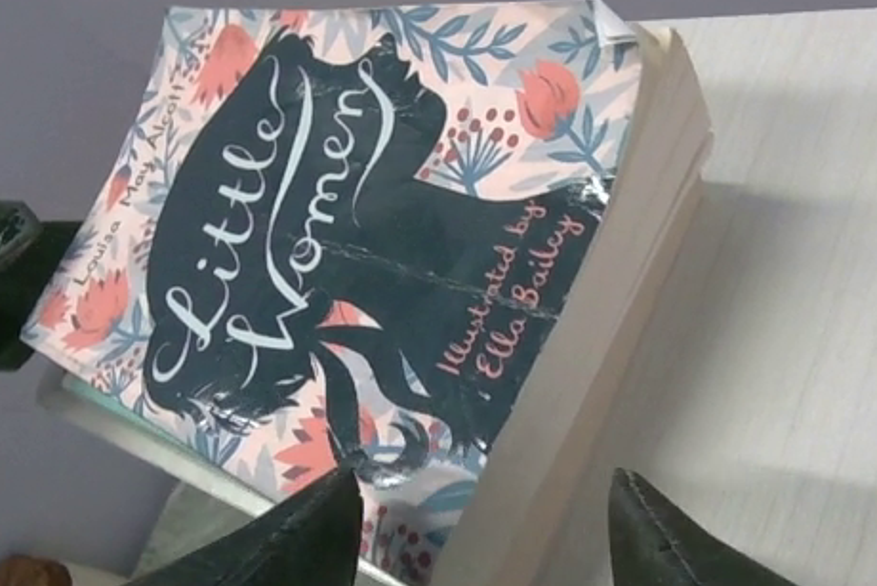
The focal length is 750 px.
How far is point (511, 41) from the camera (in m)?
0.171
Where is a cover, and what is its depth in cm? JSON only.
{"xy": [323, 264], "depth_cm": 19.3}
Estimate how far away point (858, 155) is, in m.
0.193
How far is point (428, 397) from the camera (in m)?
0.162
